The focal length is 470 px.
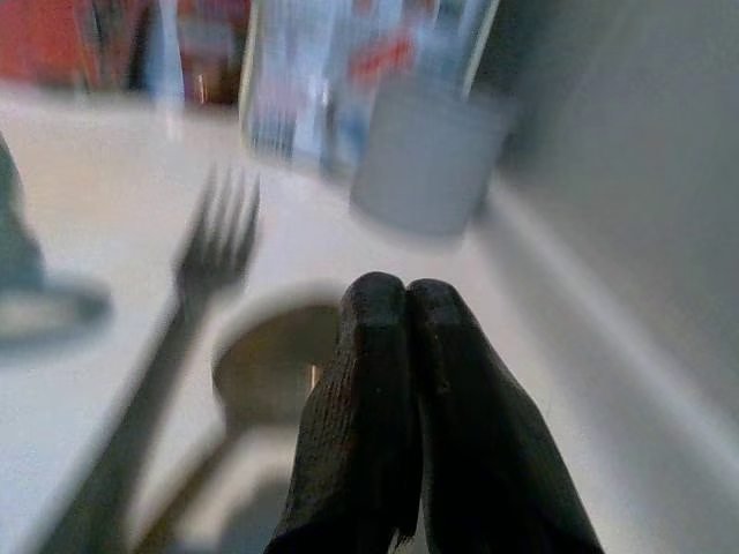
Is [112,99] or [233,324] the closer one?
[233,324]

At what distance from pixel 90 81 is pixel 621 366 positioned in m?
0.354

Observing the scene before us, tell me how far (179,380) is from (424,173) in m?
0.174

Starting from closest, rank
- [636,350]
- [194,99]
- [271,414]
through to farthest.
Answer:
[271,414] → [636,350] → [194,99]

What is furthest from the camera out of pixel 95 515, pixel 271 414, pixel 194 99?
pixel 194 99

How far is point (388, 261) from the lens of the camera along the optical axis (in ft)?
0.771

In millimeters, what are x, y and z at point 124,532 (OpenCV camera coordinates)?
(-45, 50, 88)

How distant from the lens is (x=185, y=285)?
6.38 inches

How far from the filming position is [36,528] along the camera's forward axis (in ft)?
0.279

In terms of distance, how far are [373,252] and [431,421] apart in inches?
7.05

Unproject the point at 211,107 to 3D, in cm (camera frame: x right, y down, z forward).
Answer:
(-12.9, -13.6, 39.4)

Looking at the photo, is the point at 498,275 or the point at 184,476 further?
the point at 498,275

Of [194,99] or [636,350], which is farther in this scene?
[194,99]

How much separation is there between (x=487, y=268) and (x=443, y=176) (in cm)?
5.6

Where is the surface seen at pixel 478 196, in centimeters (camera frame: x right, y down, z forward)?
(6.7, -4.3, 27.4)

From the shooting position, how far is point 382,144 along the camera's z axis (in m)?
0.264

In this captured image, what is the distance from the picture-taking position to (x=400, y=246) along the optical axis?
0.255m

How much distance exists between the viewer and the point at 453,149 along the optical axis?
0.810 feet

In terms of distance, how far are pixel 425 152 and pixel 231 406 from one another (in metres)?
0.174

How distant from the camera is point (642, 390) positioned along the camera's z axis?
14.2 centimetres

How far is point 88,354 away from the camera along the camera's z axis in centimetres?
12.5

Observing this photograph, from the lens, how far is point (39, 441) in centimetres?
10.0

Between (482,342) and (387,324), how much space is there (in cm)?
1.5
